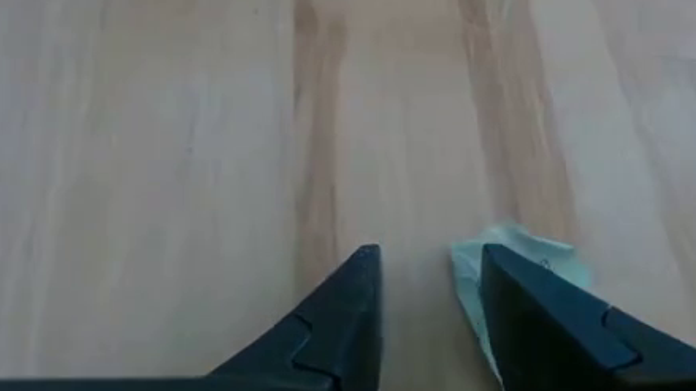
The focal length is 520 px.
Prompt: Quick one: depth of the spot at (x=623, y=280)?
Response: 0.128 m.

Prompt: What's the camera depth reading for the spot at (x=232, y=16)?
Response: 0.141 m.

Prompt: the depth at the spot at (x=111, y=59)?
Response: 0.131 m.

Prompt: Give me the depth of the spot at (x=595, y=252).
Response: 0.130 m.

